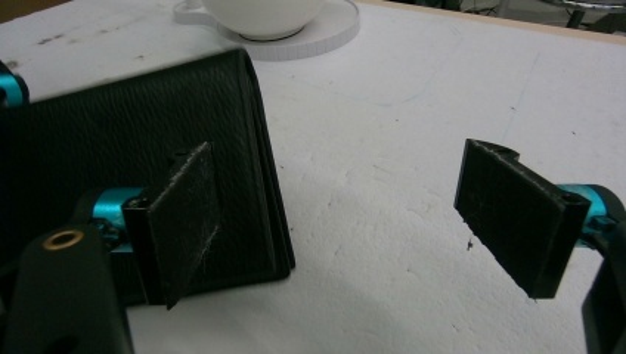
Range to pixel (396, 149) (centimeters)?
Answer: Approx. 22.1 centimeters
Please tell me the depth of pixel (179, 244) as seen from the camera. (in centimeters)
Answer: Approx. 8.1 centimeters
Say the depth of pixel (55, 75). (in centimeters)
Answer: Approx. 34.3 centimeters
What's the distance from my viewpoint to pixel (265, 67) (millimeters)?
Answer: Approx. 320 millimeters
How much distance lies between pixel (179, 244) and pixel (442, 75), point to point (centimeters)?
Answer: Approx. 27.2 centimeters
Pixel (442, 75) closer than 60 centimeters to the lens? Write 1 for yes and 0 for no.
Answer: 1
